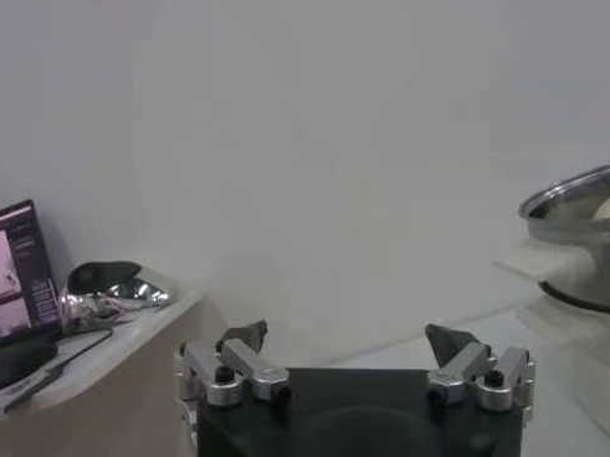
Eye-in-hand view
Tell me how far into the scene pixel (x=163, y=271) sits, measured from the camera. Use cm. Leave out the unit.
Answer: 79.6
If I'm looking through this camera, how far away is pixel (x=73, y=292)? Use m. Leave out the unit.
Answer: 0.739
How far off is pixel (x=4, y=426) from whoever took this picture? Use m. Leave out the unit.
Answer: 0.912
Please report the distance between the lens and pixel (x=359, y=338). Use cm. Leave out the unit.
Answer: 74.4
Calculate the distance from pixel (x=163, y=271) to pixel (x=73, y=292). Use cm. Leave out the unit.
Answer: 15.0
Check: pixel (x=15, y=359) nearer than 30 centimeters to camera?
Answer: no
